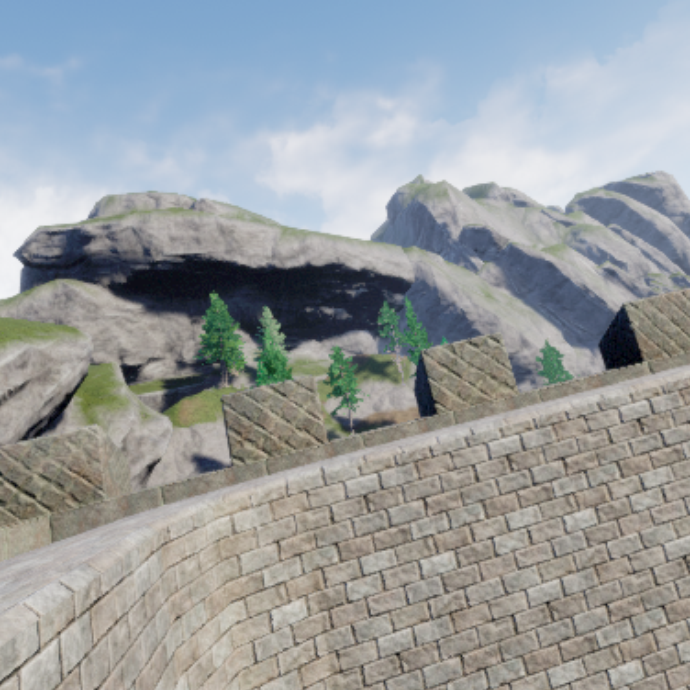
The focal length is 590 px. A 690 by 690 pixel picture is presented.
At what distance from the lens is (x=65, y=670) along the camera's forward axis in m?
2.09

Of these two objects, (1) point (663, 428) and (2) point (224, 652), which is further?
(1) point (663, 428)

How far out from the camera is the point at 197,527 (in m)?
3.92

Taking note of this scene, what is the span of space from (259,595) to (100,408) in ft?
184

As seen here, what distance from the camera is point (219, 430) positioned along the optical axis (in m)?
68.4

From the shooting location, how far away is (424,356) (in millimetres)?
9077

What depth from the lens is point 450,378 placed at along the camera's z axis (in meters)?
9.06

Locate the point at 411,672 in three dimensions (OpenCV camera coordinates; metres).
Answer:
(0.48, 2.15, 4.35)

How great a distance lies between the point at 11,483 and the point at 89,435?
1.06 meters

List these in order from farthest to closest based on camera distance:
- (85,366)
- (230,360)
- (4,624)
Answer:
(230,360) > (85,366) > (4,624)

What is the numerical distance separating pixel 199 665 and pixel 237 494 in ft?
3.23

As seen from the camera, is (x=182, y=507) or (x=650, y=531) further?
(x=650, y=531)

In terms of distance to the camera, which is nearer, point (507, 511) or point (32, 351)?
point (507, 511)

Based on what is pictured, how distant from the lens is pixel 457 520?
14.7ft

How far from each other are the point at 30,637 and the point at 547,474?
362 cm

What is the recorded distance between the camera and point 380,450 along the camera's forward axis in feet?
15.4

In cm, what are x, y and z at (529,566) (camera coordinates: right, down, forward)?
(136, 156, 448)

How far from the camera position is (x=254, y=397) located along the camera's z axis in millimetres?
8835

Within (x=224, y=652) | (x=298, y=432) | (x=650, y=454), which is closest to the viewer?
(x=224, y=652)

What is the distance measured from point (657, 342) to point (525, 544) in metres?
6.23

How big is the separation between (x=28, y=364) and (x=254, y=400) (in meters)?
40.1

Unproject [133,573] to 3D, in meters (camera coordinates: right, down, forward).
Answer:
(-0.93, 0.99, 2.91)

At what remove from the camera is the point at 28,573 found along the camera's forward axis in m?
2.69
